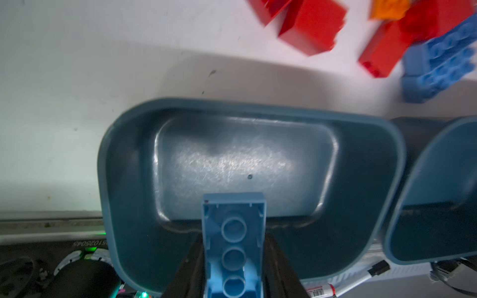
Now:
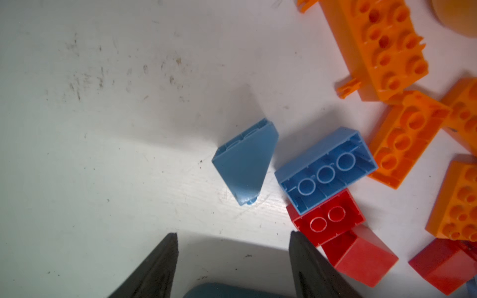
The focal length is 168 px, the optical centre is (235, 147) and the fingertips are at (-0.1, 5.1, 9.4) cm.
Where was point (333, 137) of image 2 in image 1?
out of view
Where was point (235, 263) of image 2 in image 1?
[203, 84]
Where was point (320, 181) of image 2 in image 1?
out of view
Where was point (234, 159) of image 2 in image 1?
out of view
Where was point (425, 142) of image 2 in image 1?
out of view
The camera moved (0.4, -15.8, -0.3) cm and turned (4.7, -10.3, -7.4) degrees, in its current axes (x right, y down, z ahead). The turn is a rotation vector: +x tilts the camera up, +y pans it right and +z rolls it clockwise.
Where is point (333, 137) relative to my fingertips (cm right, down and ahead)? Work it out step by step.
Match in image 1: out of view, so can't triangulate
Estimated depth ≈ 12.7 cm
Right of the camera = (x - centre x) × depth / focal length = (333 - 235) × 12.7 / 168 = 7.4 cm
Down from the camera = (y - centre y) × depth / focal length = (137 - 147) × 12.7 / 168 = -0.8 cm
From the fingertips = (right, down, depth) - fingertips = (7.4, -0.8, 12.7) - (-0.1, 5.1, 9.4) = (7.5, -5.9, 3.3) cm
Would the fingertips close on that exact spot? no
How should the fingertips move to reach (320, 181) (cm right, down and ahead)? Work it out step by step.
Match in image 1: out of view, so can't triangulate
Estimated depth ≈ 12.5 cm
Right of the camera = (x - centre x) × depth / focal length = (320 - 235) × 12.5 / 168 = 6.3 cm
Down from the camera = (y - centre y) × depth / focal length = (181 - 147) × 12.5 / 168 = 2.5 cm
From the fingertips = (right, down, depth) - fingertips = (6.3, 2.5, 12.5) - (-0.1, 5.1, 9.4) = (6.4, -2.6, 3.1) cm
Would the fingertips close on that exact spot? no
